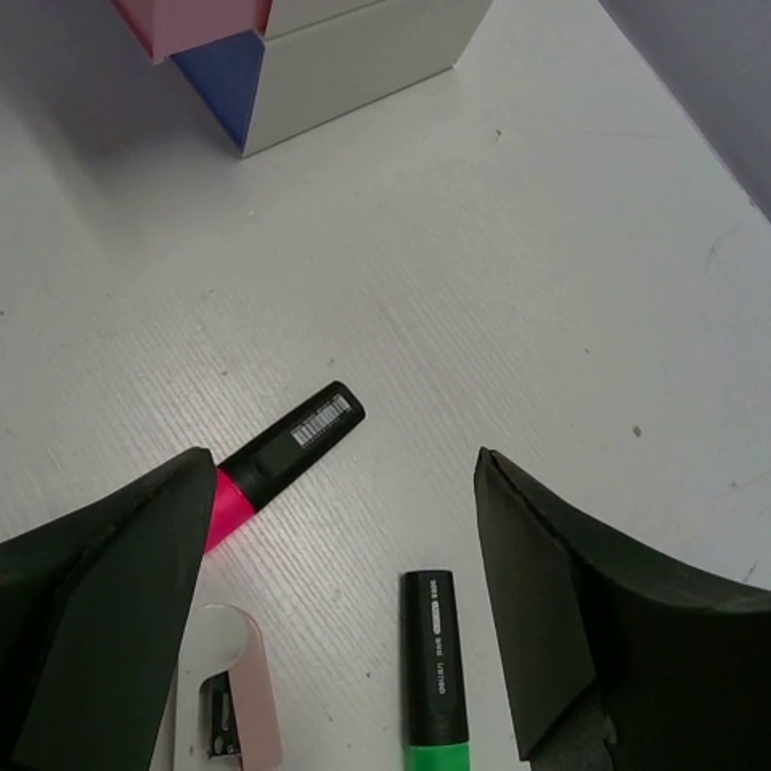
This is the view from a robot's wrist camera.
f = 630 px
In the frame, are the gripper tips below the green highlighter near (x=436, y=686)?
No.

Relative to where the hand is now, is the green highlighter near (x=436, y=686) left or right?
Looks like right.

